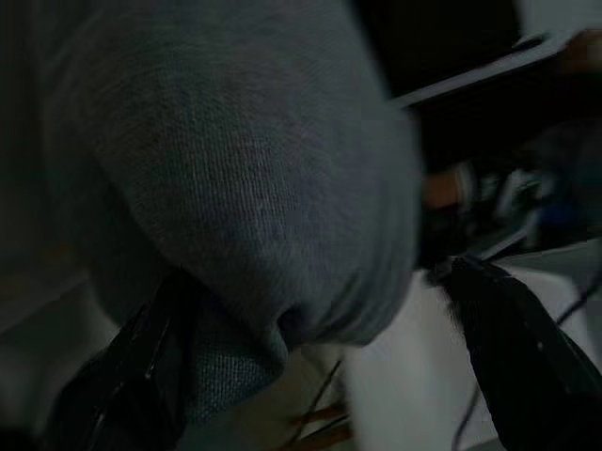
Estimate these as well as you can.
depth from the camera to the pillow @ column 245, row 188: 7.9 cm
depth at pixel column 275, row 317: 8.7 cm
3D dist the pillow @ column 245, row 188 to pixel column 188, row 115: 1.9 cm
